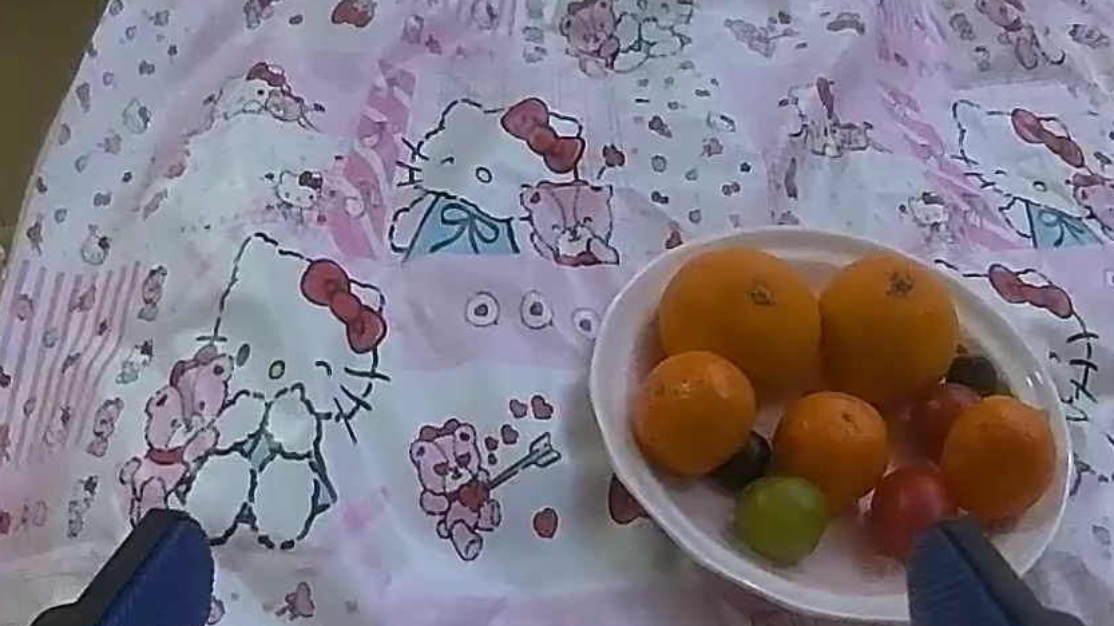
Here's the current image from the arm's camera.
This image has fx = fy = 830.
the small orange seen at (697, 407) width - 44 millimeters
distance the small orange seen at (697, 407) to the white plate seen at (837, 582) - 79 millimeters
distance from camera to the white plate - 258 millimeters
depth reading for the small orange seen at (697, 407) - 273 millimeters
